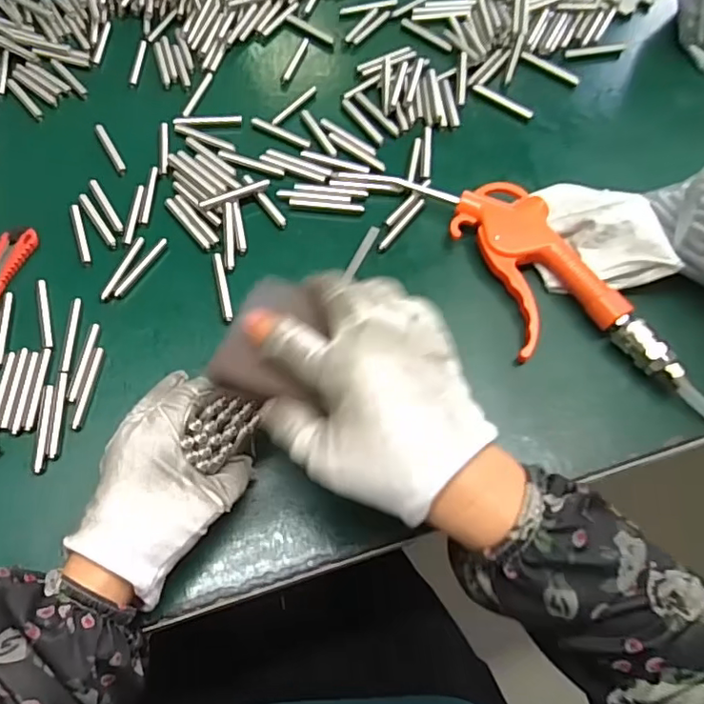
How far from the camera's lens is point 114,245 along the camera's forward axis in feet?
1.372

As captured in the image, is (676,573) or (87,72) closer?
(676,573)

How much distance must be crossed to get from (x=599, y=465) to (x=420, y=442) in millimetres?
172

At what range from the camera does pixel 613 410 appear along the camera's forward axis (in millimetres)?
402

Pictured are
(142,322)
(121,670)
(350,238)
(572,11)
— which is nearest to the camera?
(121,670)

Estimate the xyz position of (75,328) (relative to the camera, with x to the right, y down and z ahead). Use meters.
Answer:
(-0.197, -0.017, 0.381)

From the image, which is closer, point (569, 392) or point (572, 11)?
point (569, 392)

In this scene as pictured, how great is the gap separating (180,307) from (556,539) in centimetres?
28.1

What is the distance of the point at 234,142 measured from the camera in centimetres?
47.8

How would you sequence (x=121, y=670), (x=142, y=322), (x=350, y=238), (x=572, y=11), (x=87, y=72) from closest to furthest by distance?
(x=121, y=670) < (x=142, y=322) < (x=350, y=238) < (x=87, y=72) < (x=572, y=11)

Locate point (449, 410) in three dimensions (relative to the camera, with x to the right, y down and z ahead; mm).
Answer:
(44, 28, 277)

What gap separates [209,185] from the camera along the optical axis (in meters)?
0.450

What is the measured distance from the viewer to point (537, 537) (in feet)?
0.863

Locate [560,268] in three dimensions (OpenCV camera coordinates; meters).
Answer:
(0.143, -0.058, 0.427)

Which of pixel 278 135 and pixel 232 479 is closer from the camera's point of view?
pixel 232 479

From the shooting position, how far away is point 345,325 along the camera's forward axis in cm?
29.0

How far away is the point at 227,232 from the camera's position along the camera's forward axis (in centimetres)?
42.9

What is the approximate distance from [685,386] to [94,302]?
40.2 centimetres

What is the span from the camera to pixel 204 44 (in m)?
0.535

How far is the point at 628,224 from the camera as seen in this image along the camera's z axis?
16.99 inches

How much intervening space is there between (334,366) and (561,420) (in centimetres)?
19.0

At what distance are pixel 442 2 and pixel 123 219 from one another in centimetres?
40.0

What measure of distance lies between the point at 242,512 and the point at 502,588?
0.154 metres
